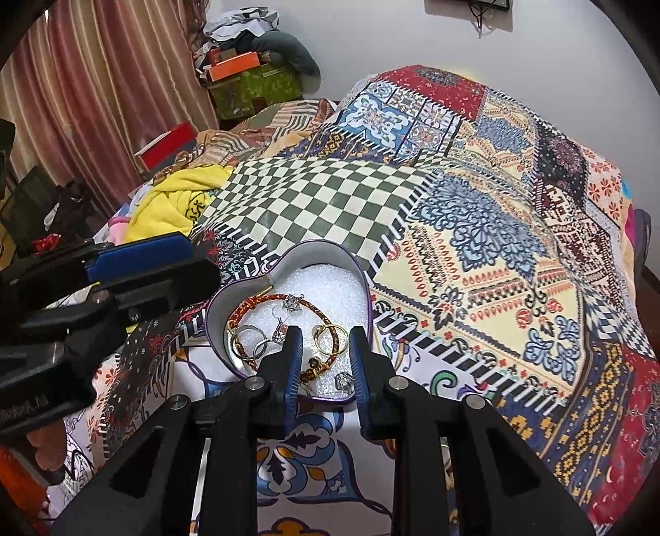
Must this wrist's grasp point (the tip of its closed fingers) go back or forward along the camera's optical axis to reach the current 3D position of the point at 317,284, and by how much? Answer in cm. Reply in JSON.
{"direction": "forward", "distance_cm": 3.4}

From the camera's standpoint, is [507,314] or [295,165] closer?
[507,314]

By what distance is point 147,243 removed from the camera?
0.344 feet

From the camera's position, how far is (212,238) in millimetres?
218

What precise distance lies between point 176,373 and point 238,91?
1.53m

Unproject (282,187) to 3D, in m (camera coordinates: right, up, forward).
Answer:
(-0.038, 0.082, 0.234)

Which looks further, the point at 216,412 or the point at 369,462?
the point at 369,462

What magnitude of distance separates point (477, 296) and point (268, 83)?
1576 mm

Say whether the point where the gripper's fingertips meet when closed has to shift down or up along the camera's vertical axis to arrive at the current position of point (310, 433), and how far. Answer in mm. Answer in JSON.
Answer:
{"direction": "down", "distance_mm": 56}

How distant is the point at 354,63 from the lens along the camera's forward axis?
1.08 m

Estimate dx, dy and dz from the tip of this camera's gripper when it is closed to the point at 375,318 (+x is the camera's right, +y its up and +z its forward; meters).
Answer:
(0.035, 0.006, 0.038)

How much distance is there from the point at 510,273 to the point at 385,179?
0.431ft

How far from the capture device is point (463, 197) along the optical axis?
18.9 cm

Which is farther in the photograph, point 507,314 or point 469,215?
point 469,215

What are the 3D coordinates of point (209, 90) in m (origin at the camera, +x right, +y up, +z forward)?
(-0.728, 1.180, 1.215)

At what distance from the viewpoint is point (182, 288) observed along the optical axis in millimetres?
87

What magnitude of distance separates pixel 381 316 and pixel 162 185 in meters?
0.45

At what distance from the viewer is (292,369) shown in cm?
8.8

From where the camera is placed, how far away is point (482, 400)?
2.51 inches

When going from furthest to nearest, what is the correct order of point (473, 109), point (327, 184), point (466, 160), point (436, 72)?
1. point (436, 72)
2. point (473, 109)
3. point (466, 160)
4. point (327, 184)

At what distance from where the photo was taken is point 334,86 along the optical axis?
1291 millimetres

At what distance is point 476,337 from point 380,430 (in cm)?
9.8

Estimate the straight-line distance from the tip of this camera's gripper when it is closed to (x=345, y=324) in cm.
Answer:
2.0

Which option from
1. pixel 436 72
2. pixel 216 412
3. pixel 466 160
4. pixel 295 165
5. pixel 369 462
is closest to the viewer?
pixel 216 412

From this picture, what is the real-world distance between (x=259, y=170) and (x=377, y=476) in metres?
0.33

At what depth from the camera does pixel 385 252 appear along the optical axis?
0.588ft

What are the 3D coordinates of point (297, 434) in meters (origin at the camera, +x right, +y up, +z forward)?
(-0.014, -0.093, 0.125)
